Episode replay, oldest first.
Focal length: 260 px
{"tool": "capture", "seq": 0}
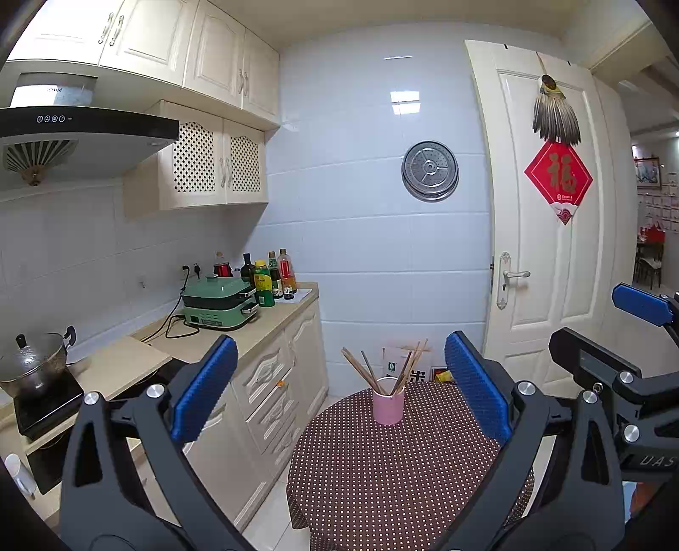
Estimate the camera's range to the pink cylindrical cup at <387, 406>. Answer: 0.546 meters
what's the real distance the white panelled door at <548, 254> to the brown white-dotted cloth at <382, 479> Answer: 1.064 meters
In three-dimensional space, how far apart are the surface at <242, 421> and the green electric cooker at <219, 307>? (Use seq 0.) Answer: 0.456 meters
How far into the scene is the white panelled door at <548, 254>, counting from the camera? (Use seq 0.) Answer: 0.880 meters
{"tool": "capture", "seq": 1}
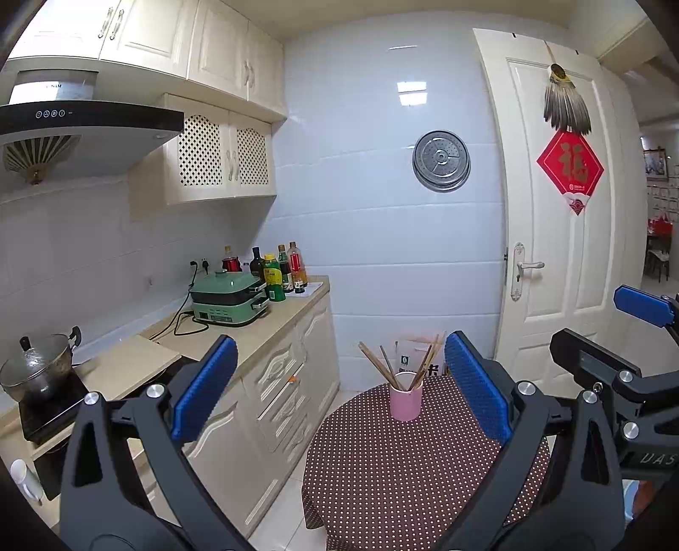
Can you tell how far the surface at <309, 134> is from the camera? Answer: 1.265 meters
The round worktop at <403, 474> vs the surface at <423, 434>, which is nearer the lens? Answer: the round worktop at <403, 474>
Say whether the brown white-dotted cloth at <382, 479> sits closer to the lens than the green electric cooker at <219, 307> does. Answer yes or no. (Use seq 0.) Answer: yes
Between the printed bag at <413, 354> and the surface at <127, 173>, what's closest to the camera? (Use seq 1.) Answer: the surface at <127, 173>
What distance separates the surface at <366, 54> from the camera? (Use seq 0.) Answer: 1.081 meters
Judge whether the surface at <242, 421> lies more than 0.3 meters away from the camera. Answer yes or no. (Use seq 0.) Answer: yes
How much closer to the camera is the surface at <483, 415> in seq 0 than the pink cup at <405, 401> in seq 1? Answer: 0.458 meters
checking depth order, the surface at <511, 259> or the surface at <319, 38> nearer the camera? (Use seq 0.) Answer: the surface at <511, 259>
